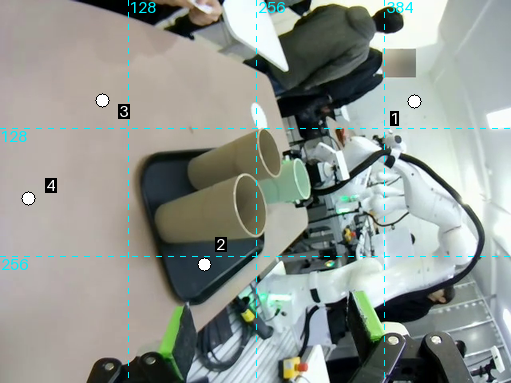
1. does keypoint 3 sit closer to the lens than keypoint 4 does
No.
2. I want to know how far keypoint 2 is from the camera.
47.9 cm.
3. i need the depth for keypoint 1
413.1 cm.
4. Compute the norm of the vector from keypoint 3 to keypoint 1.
497.2 cm.
